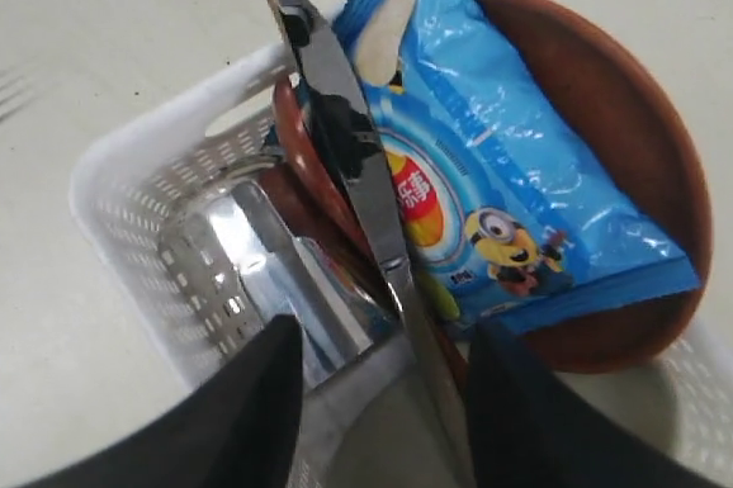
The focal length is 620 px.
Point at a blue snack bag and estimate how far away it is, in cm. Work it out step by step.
Position in the image: (525, 236)
Endpoints: (345, 8), (585, 312)
Apparent size = sqrt((585 - 345)^2 + (312 - 8)^2) = 387 px
Real size: about 12.7 cm
Depth = focal length * real size / apparent size = 620 * 12.7 / 387 = 20.3 cm
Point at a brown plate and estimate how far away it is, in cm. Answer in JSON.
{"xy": [601, 90], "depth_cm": 17.3}
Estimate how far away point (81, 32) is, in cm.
28.4
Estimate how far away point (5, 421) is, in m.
0.26
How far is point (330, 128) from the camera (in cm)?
20.6
